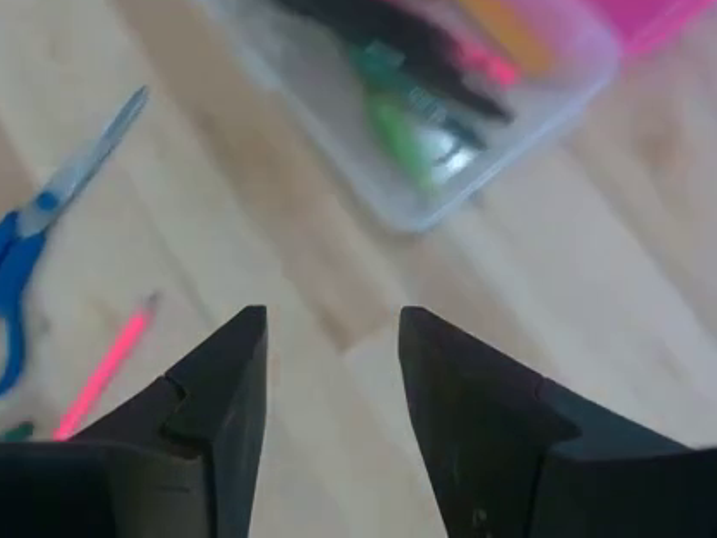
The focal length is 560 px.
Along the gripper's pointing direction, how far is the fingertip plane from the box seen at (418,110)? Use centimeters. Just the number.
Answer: 19.4
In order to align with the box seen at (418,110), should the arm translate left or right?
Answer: right
